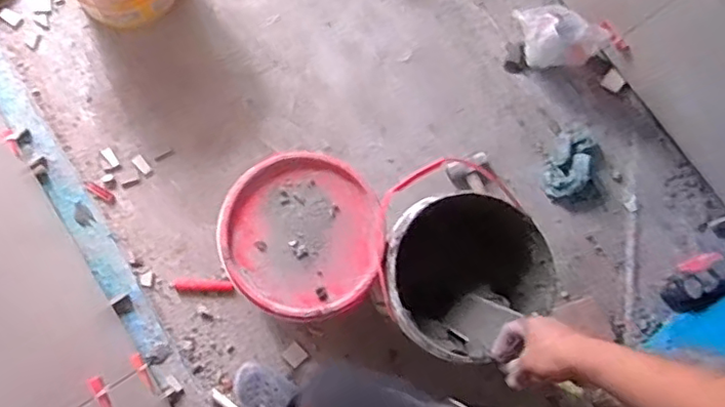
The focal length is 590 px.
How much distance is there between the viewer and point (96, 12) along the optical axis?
1.389m

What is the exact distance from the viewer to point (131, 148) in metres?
1.400

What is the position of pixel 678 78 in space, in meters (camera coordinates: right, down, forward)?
(0.733, -0.299, 1.482)

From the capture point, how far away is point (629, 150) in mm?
1615

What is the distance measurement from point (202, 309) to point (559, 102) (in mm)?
1060

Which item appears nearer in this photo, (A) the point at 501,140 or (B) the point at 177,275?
(B) the point at 177,275

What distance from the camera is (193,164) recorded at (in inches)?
56.60

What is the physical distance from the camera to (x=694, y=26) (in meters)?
1.363

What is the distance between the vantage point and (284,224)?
1.114 meters

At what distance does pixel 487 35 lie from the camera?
1608 millimetres

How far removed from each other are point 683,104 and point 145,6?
1.336m

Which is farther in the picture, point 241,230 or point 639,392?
point 241,230

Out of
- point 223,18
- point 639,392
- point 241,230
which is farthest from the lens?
point 223,18

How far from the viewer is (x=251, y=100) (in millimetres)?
1471

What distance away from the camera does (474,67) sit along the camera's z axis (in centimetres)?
158.0

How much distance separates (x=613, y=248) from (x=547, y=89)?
1.427 ft

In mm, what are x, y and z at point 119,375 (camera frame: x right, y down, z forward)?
(-449, 318, 1052)

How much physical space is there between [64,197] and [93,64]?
361 millimetres

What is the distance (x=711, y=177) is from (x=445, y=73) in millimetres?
685

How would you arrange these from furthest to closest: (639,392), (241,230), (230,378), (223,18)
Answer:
(223,18) → (230,378) → (241,230) → (639,392)

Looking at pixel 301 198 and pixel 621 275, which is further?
pixel 621 275

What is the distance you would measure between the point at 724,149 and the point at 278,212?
3.524 ft

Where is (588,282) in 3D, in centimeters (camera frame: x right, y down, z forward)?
(53.7, 18.8, 152.9)
